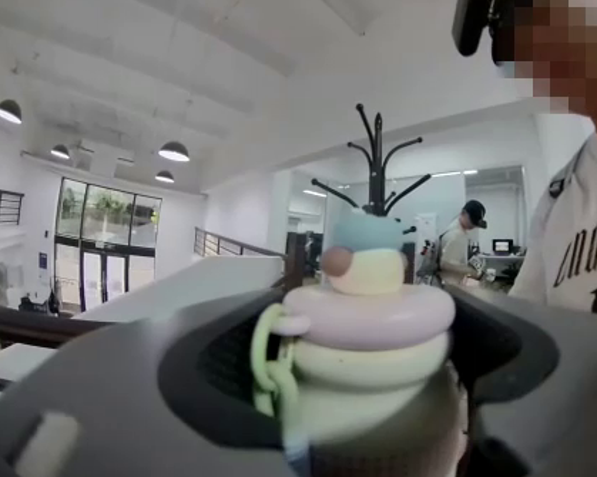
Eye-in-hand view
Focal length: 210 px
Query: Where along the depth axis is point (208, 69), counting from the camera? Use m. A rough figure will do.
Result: 2.7 meters
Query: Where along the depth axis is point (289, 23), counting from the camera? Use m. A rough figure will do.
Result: 1.8 meters
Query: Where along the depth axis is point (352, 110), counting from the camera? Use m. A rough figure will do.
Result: 1.7 meters
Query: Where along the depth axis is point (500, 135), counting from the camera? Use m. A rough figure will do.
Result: 1.9 meters
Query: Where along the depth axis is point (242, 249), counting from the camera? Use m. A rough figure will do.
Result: 3.8 meters
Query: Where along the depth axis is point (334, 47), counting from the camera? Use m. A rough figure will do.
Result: 1.9 meters
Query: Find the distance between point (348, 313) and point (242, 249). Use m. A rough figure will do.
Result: 3.8 meters
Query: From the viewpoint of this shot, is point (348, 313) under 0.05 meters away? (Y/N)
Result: N
